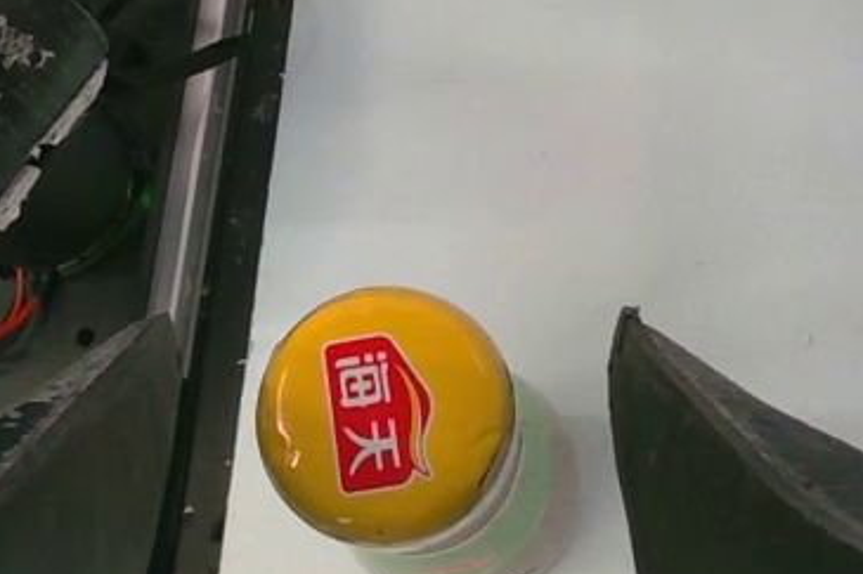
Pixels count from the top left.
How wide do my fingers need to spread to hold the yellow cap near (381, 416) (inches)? 1.2 in
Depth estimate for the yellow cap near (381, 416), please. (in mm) 126 mm
